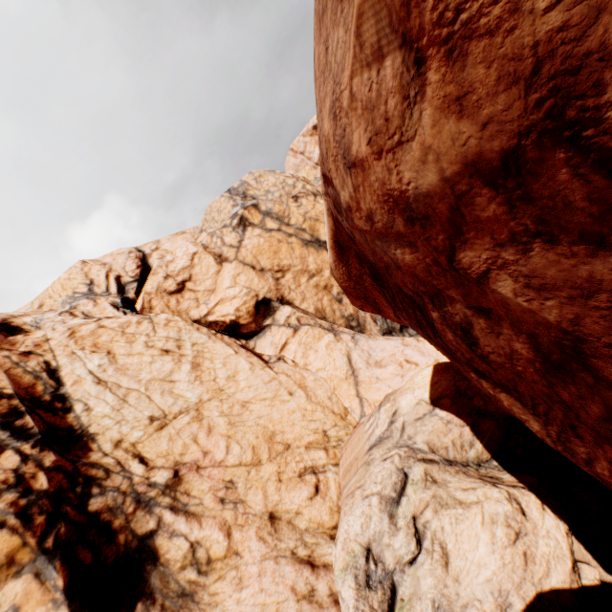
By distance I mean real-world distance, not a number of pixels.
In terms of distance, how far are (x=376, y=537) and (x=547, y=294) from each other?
9885 mm

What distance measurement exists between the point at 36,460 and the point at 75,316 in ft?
36.6

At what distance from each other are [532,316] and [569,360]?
0.42m

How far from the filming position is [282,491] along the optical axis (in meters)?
12.8

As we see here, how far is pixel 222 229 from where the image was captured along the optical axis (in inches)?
990

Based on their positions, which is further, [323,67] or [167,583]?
[167,583]

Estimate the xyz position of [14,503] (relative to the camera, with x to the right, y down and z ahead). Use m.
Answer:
(-8.86, 6.01, 9.31)

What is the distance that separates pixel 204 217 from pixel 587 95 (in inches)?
1215

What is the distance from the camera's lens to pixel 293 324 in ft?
69.1

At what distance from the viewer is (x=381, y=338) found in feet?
63.5

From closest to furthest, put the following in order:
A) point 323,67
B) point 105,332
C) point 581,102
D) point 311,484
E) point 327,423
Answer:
1. point 581,102
2. point 323,67
3. point 311,484
4. point 327,423
5. point 105,332

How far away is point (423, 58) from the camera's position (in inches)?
61.3

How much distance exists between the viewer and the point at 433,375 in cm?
1192

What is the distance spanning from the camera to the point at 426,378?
1205 cm

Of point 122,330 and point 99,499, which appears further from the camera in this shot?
point 122,330

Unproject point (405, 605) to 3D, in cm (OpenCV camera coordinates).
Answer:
(264, 792, 809)

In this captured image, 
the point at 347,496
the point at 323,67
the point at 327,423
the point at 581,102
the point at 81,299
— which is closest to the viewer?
the point at 581,102

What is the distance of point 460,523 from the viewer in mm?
8766

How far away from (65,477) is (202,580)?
20.0 feet

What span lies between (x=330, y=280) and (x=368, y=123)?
22555 mm

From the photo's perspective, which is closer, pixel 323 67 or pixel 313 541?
pixel 323 67

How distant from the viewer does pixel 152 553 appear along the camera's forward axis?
11.3 m

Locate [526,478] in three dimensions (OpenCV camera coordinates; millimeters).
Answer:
(7085, 5548, 9836)
